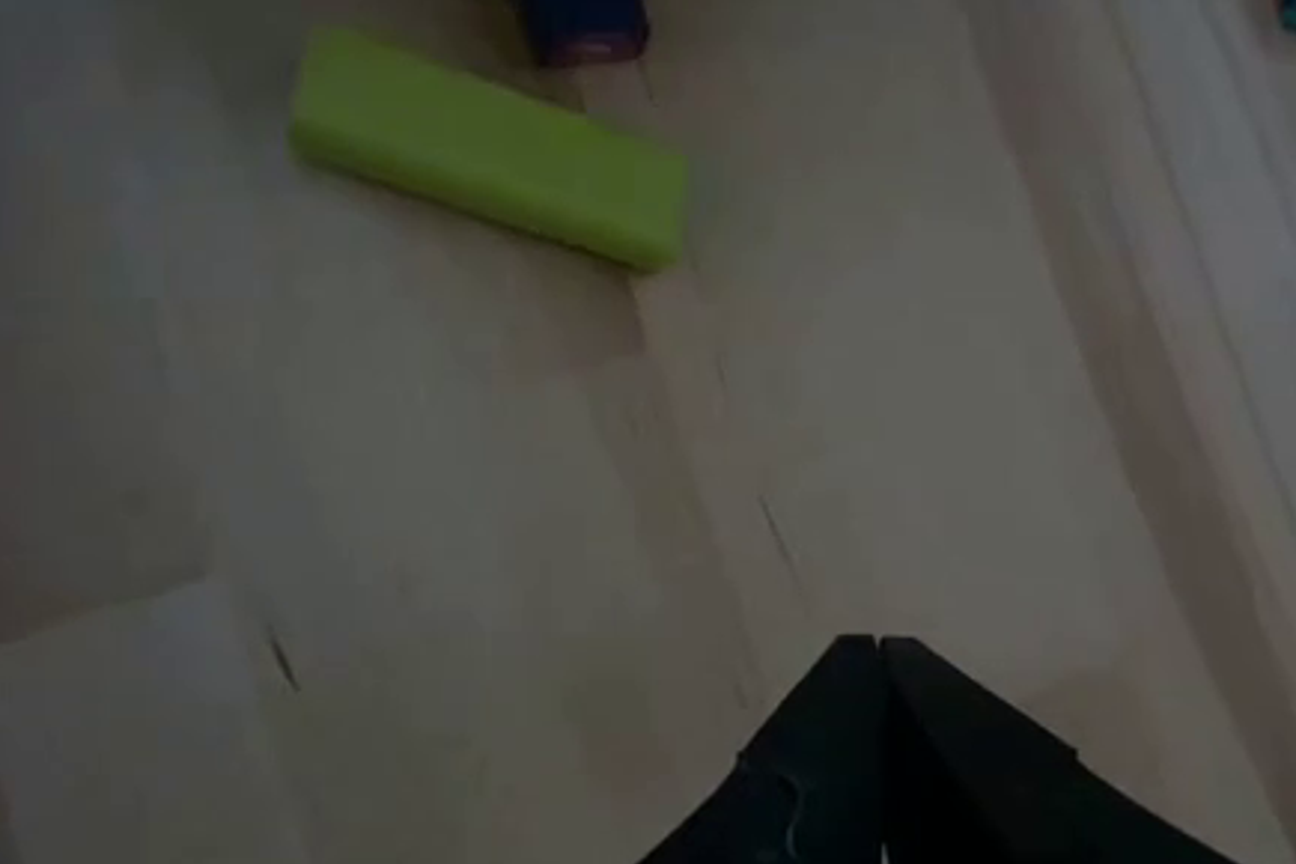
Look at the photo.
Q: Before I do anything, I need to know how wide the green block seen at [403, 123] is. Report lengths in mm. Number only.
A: 26
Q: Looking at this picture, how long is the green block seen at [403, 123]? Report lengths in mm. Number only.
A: 75
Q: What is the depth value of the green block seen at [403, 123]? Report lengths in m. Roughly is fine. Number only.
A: 0.19
